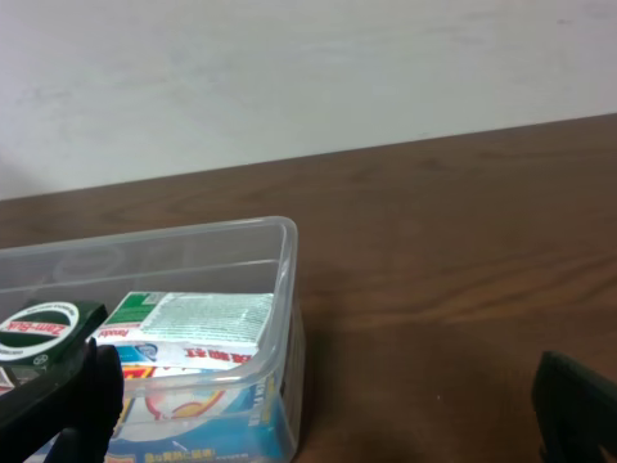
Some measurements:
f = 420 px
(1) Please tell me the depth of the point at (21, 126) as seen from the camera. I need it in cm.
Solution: 61.1 cm.
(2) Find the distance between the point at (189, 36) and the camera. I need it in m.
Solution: 0.523 m.
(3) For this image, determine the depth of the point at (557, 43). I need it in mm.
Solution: 499 mm.
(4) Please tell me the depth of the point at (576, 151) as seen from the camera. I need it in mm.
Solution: 490 mm.
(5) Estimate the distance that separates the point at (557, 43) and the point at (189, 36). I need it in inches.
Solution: 18.0 in.
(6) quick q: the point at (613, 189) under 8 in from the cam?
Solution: No.
